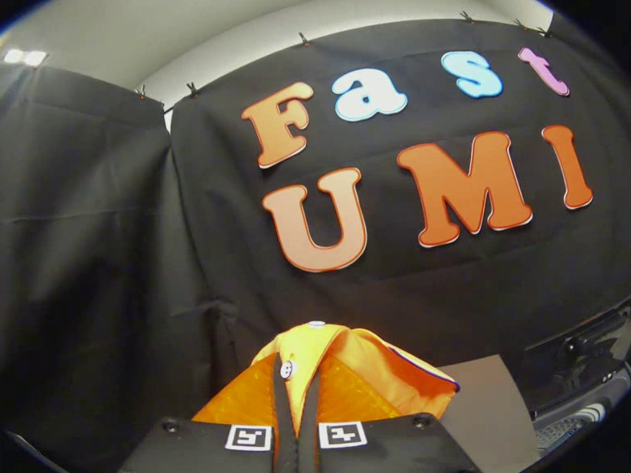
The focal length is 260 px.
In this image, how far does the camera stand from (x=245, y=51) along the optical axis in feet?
2.956

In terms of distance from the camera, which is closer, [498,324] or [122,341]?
[122,341]

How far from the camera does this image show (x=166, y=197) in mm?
748

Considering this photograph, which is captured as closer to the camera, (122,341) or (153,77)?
(122,341)

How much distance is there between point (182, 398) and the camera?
1.833ft

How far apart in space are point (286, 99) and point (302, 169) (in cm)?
31.8

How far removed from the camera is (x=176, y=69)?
3.493ft

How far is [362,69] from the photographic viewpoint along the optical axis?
71.6 centimetres

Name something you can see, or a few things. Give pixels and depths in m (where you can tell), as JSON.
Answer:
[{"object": "pale ceiling", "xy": [256, 6]}, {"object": "black cloth wall", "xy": [93, 267], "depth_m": 0.443}]

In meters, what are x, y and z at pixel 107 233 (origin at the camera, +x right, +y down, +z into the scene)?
(-0.516, -0.010, 0.503)

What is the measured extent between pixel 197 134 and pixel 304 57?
534 millimetres

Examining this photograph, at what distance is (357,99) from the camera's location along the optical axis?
72.7 centimetres

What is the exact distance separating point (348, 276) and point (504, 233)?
495 mm

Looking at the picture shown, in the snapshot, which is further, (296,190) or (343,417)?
(296,190)

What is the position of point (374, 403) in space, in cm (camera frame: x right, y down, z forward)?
(2.5, 7.6, 8.2)

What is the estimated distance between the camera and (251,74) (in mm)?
829

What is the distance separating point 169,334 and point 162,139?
0.761 m

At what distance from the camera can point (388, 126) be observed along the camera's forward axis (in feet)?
2.296
